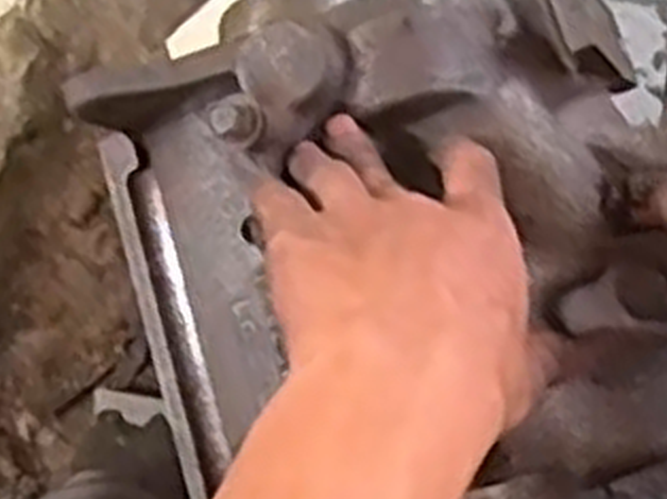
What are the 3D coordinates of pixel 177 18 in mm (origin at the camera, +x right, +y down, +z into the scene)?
(-88, -130, 713)

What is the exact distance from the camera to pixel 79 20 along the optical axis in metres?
0.715

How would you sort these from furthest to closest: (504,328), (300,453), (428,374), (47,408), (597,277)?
(47,408), (597,277), (504,328), (428,374), (300,453)

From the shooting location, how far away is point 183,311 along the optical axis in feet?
1.743

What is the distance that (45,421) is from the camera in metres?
0.667

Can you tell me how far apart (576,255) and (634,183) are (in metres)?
0.035

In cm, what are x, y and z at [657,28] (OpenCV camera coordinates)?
(17.9, -12.2, 70.4)

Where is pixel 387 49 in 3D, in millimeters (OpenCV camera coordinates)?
(21, -77, 489)

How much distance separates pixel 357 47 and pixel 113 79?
0.097 metres

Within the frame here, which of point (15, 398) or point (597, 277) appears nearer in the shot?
point (597, 277)

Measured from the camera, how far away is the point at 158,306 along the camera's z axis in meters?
0.536

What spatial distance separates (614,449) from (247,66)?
0.199 meters

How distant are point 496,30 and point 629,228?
3.97 inches

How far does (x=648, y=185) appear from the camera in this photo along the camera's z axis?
0.477m

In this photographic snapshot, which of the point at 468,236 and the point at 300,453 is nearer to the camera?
the point at 300,453

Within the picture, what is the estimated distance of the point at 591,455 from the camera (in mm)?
469

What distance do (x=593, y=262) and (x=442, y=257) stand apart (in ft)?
0.398

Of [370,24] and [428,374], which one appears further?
[370,24]

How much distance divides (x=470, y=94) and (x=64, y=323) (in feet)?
0.966

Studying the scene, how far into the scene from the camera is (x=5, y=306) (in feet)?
2.246

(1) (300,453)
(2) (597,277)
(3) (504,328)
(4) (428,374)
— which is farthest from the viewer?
(2) (597,277)

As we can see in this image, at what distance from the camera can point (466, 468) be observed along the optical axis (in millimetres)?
310

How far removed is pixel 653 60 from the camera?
705 millimetres
